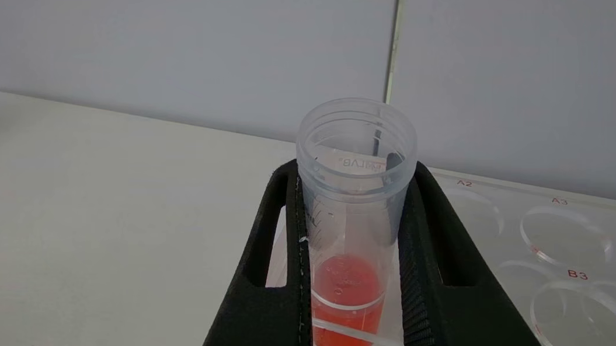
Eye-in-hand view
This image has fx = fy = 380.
<question>How much distance separates the camera from the orange pigment tube at (354, 205)? Answer in a sentence.</question>
<answer>The range from the camera to the orange pigment tube at (354, 205) is 118 millimeters.</answer>
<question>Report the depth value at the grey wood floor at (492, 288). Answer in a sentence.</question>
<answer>The camera can't see the grey wood floor from here.</answer>
